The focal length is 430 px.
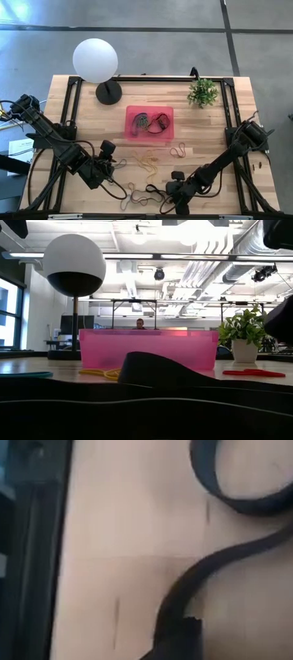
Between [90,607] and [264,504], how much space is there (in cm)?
6.0

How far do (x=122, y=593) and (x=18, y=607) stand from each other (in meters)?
0.04

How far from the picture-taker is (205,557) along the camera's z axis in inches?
4.51

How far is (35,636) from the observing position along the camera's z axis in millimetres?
138

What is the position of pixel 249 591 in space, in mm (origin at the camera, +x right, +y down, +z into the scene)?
(27, 11, 109)

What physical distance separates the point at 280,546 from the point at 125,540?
1.85 inches

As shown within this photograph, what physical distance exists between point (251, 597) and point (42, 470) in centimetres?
8.1

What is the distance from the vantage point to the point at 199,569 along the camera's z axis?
0.374 ft

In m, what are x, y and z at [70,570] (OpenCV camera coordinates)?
(-0.023, 0.006, 0.138)

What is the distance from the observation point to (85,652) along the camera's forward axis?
130mm

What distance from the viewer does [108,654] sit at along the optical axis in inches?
4.96

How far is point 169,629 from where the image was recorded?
0.12 meters

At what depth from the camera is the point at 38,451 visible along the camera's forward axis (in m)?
0.15

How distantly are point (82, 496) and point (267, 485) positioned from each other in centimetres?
5.9

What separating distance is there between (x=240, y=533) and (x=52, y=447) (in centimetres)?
7.0

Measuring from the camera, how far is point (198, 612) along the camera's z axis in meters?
0.12

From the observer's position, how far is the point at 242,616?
0.11m

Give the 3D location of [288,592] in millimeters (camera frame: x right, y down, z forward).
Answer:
(36, 11, 104)
